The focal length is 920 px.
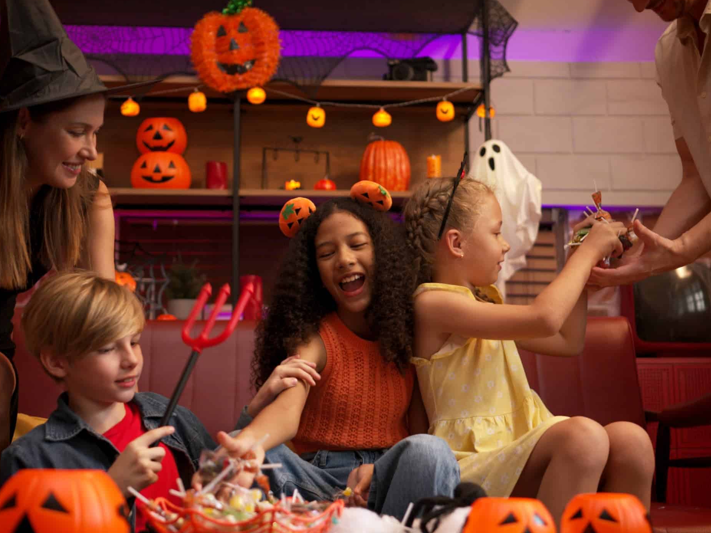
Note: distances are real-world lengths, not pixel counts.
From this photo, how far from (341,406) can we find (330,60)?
3159mm

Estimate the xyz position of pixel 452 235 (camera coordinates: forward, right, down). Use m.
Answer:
(2.03, 0.21, -0.07)

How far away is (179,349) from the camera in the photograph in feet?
8.61

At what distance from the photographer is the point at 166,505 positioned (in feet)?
3.93

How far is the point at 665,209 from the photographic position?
7.63 ft

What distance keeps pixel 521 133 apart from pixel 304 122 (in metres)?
1.11

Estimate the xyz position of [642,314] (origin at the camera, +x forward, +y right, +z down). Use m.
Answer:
(3.39, 1.05, 0.17)

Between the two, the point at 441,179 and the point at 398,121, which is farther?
the point at 398,121

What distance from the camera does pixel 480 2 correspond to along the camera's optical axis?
169 inches

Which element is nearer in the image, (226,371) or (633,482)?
(633,482)

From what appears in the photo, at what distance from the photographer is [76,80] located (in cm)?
173

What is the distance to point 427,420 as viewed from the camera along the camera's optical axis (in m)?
2.03

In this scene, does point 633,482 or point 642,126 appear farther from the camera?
point 642,126

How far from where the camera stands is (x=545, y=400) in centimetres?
267

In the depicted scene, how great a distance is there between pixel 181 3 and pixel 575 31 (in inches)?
78.5

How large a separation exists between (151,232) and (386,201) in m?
2.81

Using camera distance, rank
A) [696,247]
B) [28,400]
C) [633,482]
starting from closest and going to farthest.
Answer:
[633,482] < [696,247] < [28,400]

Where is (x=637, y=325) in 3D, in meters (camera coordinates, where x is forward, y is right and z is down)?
(3.38, 1.02, 0.22)

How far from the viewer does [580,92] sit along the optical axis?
483 cm

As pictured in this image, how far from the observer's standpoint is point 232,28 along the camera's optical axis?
13.2 feet

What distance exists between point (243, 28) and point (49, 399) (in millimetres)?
2185

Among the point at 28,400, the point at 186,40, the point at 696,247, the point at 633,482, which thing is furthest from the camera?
the point at 186,40

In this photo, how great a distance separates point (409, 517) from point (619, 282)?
3.00ft
